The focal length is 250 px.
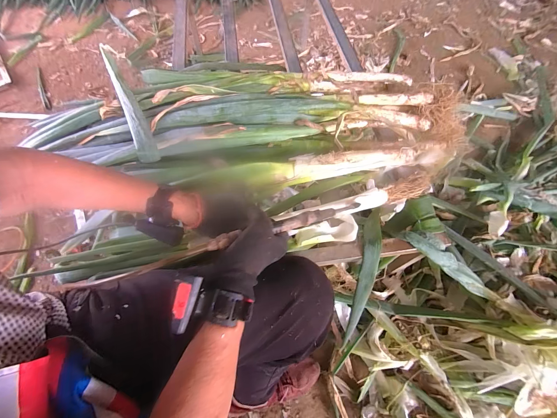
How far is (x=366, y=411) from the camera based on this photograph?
633 millimetres

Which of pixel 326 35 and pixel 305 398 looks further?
pixel 326 35

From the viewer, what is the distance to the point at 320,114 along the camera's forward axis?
1.811 feet

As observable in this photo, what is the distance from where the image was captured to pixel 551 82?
1155 mm

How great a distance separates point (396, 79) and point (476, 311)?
2.044 ft

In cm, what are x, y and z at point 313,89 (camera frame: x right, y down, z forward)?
(8.3, -28.6, 59.6)

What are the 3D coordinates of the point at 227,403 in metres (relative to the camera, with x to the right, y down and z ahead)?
(-0.053, 0.204, 0.261)

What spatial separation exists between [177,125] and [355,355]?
0.739 metres

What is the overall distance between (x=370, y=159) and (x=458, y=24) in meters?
1.595

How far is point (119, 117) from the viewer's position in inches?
20.63

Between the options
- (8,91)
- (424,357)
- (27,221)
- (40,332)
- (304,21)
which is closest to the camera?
(40,332)

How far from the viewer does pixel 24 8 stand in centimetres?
142.3

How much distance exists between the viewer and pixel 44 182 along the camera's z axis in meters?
0.319

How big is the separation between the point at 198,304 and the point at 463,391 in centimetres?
67.8

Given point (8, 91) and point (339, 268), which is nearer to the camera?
point (339, 268)

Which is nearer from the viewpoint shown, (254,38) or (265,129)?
(265,129)

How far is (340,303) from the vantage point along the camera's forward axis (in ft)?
2.303

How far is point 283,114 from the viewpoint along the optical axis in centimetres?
53.5

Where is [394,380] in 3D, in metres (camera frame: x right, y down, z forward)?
(0.302, 0.448, 0.650)

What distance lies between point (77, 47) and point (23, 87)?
13.06 inches

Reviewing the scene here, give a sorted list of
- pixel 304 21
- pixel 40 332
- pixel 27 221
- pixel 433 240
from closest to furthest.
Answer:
pixel 40 332
pixel 433 240
pixel 27 221
pixel 304 21

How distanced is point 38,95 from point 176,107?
43.40 inches

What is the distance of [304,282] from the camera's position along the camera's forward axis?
1.187ft
